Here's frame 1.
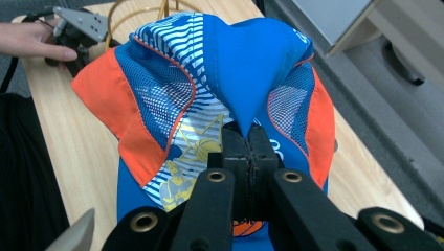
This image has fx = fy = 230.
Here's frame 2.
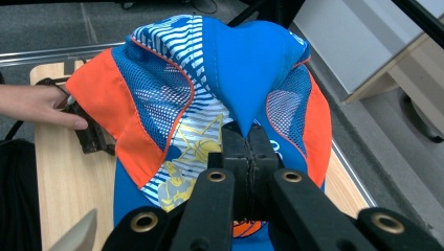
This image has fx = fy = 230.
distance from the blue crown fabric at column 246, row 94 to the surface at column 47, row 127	46.3 centimetres.
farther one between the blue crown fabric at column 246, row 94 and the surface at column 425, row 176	The surface at column 425, row 176.
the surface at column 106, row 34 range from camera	135.5 centimetres.
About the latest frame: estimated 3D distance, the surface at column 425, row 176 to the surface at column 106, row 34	212.3 centimetres.
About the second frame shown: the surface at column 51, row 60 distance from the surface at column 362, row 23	172.4 centimetres.
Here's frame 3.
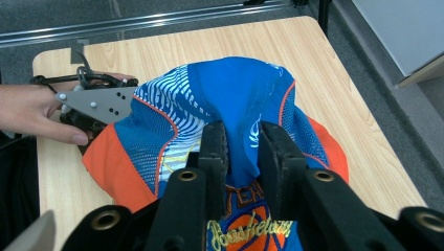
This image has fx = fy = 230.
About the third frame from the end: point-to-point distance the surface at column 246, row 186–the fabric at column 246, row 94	4.8 centimetres.
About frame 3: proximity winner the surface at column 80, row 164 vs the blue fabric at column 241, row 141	The blue fabric at column 241, row 141.
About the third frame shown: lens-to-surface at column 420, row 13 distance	111.0 centimetres.
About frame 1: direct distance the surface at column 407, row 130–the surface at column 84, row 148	174.1 centimetres.
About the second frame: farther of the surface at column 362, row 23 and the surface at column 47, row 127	The surface at column 362, row 23.
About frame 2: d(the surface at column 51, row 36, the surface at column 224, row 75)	156.0 centimetres.
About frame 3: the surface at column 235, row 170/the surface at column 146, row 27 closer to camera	The surface at column 235, row 170.
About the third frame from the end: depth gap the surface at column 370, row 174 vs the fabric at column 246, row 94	38.9 centimetres.
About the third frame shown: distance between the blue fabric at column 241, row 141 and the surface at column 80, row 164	34.4 centimetres.
